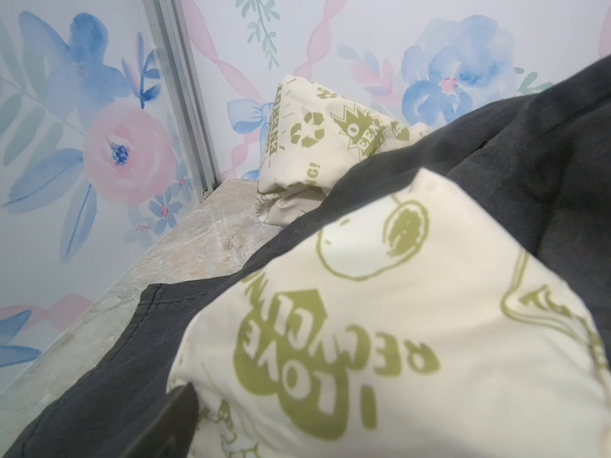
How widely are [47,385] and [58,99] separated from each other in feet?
0.822

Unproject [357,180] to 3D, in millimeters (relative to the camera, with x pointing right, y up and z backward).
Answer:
(39, 33, -217)

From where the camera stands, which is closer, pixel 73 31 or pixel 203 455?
pixel 203 455

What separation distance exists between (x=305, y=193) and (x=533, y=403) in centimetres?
20.9

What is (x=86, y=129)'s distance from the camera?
35.6 centimetres

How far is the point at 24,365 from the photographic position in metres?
0.312

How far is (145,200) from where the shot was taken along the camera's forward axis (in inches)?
17.39

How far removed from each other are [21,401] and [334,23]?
0.474m

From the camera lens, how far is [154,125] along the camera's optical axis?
1.474 feet

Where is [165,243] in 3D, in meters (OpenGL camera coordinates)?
(-0.165, -0.017, -0.377)

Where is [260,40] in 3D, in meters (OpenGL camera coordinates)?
(-0.062, 0.252, -0.433)

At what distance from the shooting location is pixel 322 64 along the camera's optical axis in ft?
1.400

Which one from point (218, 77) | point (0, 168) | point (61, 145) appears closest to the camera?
point (0, 168)

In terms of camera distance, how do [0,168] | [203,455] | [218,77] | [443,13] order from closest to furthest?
[203,455] → [0,168] → [443,13] → [218,77]

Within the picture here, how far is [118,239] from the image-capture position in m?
0.404

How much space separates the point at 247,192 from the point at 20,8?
27.5 cm

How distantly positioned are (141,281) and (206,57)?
12.69 inches

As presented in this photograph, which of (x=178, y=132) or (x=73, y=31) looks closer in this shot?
(x=73, y=31)

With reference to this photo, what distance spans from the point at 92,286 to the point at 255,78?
1.101 feet

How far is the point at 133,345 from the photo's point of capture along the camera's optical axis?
0.245 meters

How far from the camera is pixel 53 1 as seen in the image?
1.040 ft

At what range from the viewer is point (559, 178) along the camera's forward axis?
108 mm

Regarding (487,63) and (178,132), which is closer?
(487,63)
